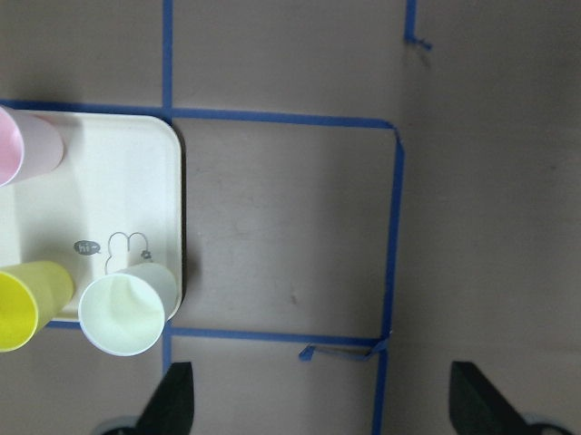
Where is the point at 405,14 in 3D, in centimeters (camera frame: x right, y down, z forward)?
(11.0, -20.1, 41.1)

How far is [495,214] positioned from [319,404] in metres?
0.283

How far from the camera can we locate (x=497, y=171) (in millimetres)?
434

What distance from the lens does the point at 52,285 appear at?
1.328ft

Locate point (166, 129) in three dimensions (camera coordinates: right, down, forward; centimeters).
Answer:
(-12.6, -9.0, 41.9)

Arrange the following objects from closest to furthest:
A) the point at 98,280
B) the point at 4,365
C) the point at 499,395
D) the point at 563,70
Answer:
the point at 499,395 → the point at 98,280 → the point at 563,70 → the point at 4,365

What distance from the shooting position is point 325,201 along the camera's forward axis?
0.439 meters

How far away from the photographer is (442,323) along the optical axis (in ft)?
1.504

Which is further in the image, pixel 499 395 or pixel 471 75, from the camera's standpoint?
pixel 471 75

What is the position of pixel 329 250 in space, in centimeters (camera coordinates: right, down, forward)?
(4.0, 3.3, 44.6)

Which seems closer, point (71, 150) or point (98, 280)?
point (98, 280)

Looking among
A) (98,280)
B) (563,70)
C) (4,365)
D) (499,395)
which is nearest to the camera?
(499,395)

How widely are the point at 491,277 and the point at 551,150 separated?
144 millimetres

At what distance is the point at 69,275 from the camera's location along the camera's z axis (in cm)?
44.5

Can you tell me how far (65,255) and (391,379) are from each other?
37.8 centimetres

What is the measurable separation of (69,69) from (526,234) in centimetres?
49.9

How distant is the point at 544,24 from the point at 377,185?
0.738ft

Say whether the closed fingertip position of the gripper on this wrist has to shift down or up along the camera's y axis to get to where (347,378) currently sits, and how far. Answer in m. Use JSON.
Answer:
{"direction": "down", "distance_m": 0.120}

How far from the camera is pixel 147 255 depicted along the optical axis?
1.465ft

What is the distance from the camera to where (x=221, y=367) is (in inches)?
18.36

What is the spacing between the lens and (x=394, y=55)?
16.41 inches

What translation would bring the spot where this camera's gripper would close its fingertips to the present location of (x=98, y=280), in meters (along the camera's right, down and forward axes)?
(-0.184, -0.003, 0.211)

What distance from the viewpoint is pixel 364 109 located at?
42.5 cm

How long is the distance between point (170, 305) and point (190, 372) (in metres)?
0.277

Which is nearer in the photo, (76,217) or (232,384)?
(76,217)

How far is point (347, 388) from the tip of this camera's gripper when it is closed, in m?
0.340

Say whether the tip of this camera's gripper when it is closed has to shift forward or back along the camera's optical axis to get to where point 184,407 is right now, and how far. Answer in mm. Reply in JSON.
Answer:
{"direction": "back", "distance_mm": 28}
